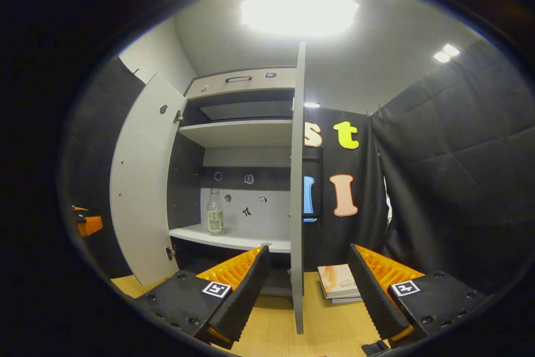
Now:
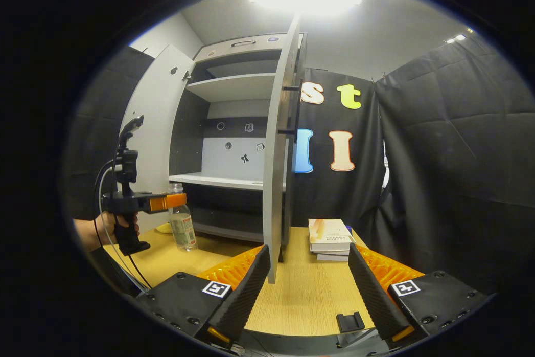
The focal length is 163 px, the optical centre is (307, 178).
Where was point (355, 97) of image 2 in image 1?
[353, 136]
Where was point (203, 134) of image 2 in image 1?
[200, 184]
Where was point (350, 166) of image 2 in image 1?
[353, 210]
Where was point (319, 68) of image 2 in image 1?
[314, 105]
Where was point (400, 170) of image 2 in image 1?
[403, 206]
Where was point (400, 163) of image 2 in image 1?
[403, 199]
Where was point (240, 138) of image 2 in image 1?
[240, 190]
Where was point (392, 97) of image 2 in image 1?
[389, 132]
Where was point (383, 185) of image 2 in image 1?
[387, 223]
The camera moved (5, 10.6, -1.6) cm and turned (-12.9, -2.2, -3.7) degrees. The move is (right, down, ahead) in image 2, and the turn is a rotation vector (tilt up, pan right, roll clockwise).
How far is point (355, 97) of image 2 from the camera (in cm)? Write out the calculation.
Match in image 1: (353, 136)
Lens distortion: too large to triangulate
Depth ≈ 107.1 cm
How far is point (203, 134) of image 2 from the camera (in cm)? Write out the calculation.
Match in image 1: (200, 184)
Lens distortion: too large to triangulate
Depth ≈ 73.7 cm
